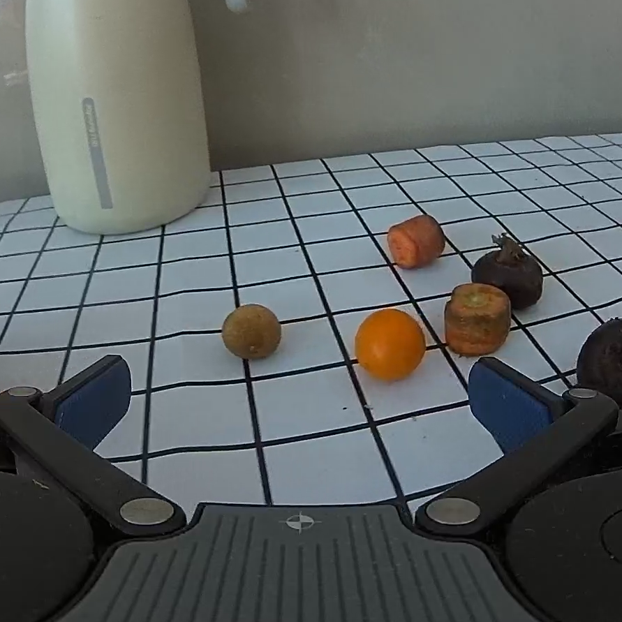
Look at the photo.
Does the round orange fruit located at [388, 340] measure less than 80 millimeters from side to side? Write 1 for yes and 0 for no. 1
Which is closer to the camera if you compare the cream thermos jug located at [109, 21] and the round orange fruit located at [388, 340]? The round orange fruit.
